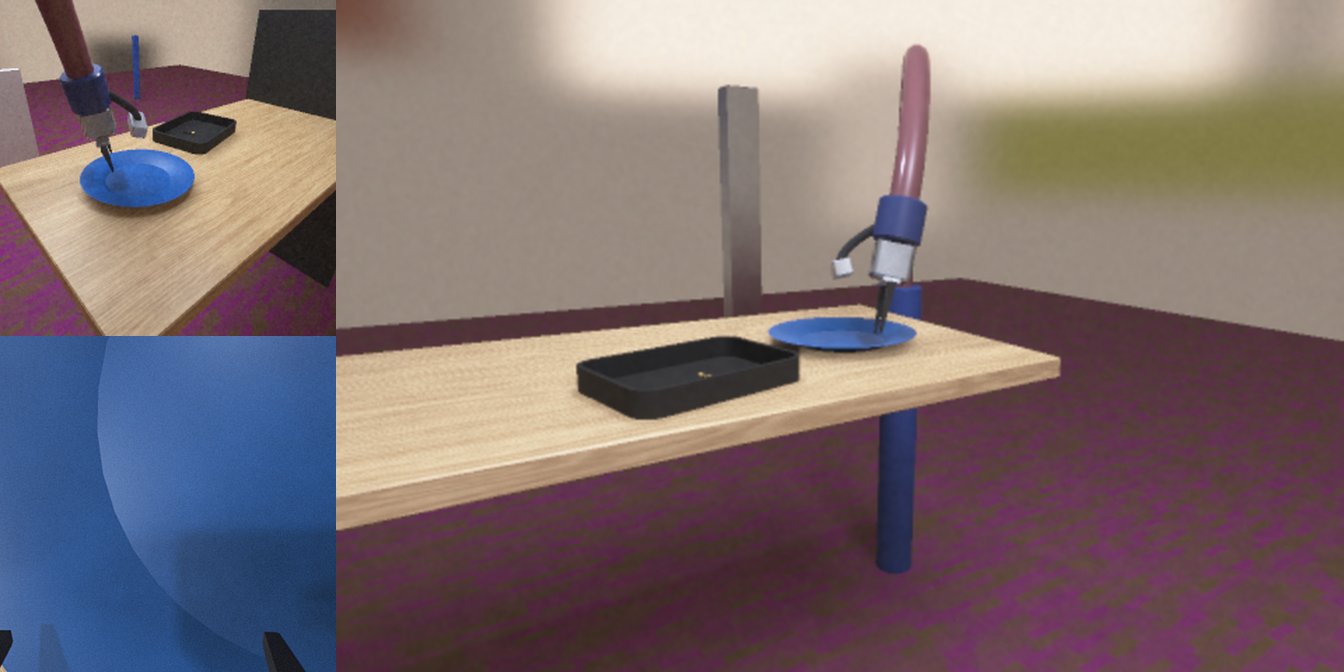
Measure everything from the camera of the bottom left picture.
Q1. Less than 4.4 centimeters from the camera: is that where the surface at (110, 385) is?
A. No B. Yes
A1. A. No

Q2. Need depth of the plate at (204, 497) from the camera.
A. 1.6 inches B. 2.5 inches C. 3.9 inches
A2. C. 3.9 inches

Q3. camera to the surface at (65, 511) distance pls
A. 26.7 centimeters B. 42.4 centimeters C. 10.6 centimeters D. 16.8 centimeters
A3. C. 10.6 centimeters

